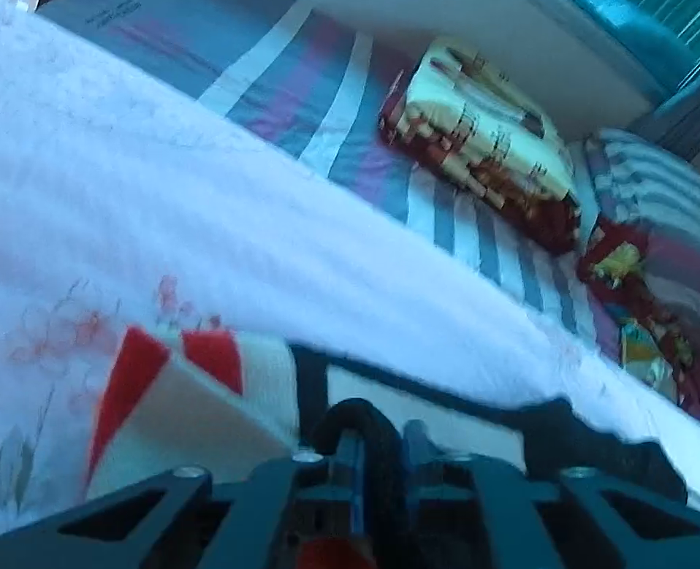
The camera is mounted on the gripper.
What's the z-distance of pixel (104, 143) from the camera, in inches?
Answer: Approx. 8.6 inches
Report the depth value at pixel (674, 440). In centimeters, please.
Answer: Approx. 32.5 centimeters
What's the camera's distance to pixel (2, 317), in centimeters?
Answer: Approx. 14.3 centimeters
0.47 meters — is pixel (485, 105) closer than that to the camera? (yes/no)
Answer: No
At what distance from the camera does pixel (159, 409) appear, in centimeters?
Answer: Approx. 14.0 centimeters
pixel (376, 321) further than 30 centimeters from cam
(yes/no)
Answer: No
